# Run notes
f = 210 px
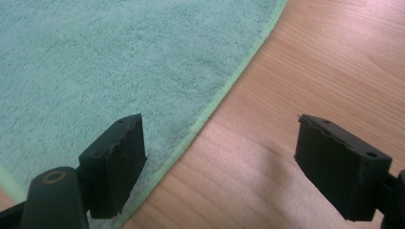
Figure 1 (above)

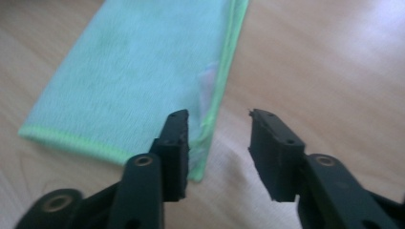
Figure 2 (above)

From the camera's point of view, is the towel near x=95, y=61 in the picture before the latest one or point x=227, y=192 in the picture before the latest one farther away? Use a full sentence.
In terms of distance to the camera, between point x=227, y=192 in the picture before the latest one and the towel near x=95, y=61 in the picture before the latest one the larger belongs to the towel near x=95, y=61 in the picture before the latest one.
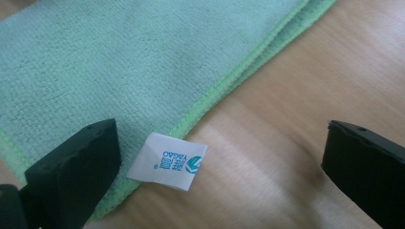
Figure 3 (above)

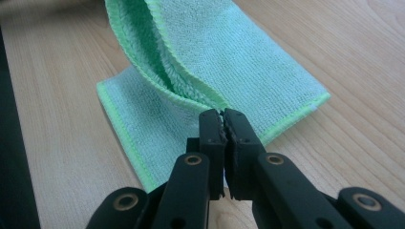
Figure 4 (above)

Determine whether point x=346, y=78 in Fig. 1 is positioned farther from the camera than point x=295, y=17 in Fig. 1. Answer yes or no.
No
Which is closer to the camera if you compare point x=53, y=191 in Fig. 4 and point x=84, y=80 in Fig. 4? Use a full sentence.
In the depth comparison of point x=53, y=191 in Fig. 4 and point x=84, y=80 in Fig. 4, the closer one is point x=53, y=191 in Fig. 4.
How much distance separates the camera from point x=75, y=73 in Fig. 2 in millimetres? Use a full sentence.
From the look of it, point x=75, y=73 in Fig. 2 is 160 mm from the camera.
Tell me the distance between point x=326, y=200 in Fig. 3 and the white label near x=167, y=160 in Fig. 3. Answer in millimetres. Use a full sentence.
The vector from point x=326, y=200 in Fig. 3 to the white label near x=167, y=160 in Fig. 3 has a length of 74 mm.
